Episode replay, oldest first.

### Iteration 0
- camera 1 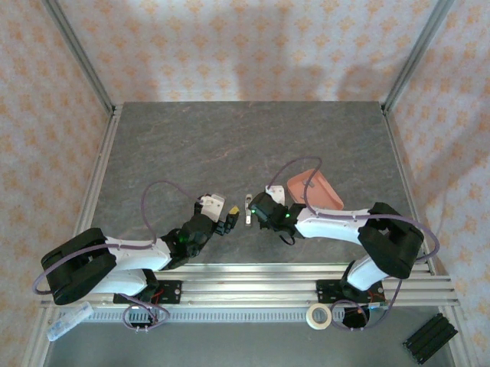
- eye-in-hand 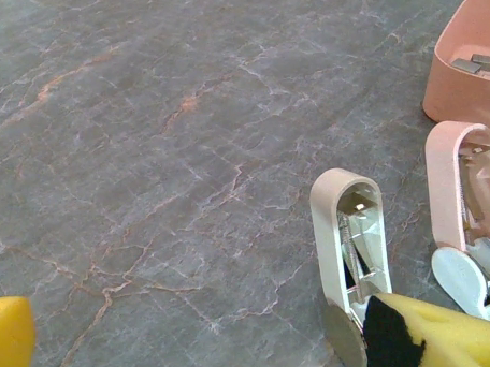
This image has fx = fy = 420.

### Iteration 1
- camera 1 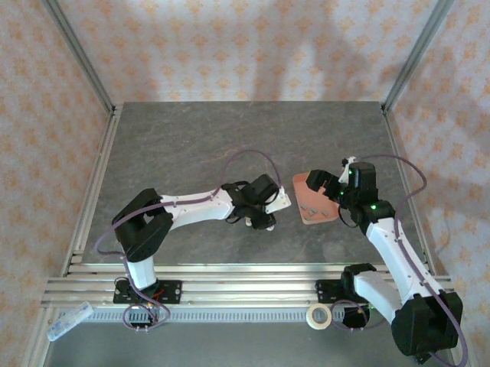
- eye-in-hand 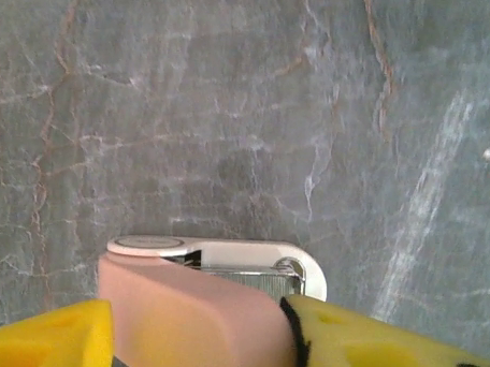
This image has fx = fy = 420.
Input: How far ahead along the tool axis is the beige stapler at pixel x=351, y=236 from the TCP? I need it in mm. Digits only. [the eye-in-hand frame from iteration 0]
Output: 62
